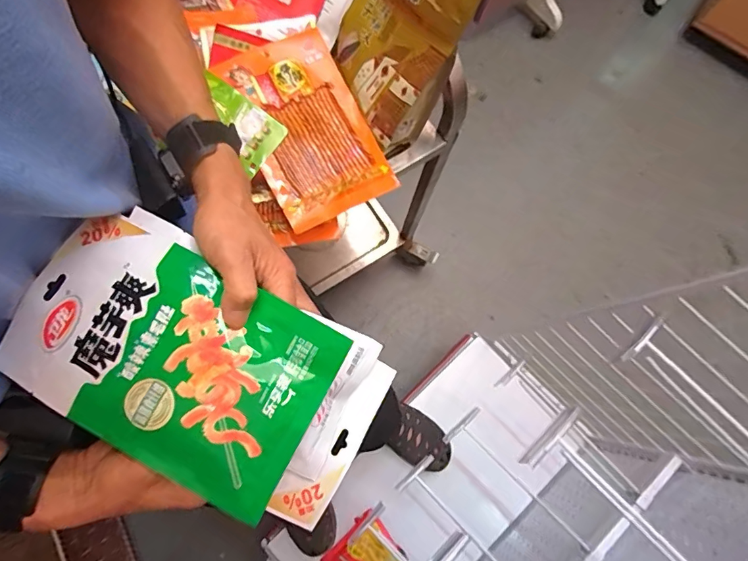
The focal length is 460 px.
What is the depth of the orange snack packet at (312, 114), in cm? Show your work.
Edge pixels: (265, 44), (346, 210)
True size ≈ 26.2 cm
Size in the image = sqrt((346 - 265)^2 + (210 - 44)^2) = 185 px
Depth = focal length * true size / size in the image = 460 * 26.2 / 185 = 65.1 cm
